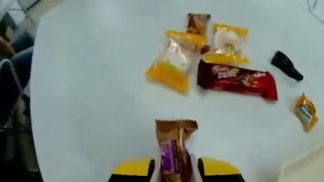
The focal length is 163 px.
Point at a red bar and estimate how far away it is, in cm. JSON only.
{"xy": [236, 79], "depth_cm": 16.7}
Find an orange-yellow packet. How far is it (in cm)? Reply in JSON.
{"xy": [172, 62], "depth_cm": 17.8}
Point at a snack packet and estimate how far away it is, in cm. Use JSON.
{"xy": [175, 158], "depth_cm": 12.0}
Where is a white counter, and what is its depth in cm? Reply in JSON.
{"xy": [97, 85], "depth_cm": 19.5}
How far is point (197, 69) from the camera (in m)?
0.18
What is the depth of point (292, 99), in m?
0.16
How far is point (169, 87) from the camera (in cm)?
18.4
